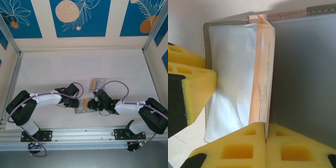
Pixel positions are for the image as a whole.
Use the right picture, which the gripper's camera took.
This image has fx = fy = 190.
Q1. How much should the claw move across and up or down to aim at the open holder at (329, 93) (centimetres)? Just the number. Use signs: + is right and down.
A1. (3.1, -1.6)

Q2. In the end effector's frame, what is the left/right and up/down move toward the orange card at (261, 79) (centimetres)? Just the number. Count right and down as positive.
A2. (-0.3, -1.3)

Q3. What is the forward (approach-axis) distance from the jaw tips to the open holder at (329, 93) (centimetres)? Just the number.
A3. 1.1

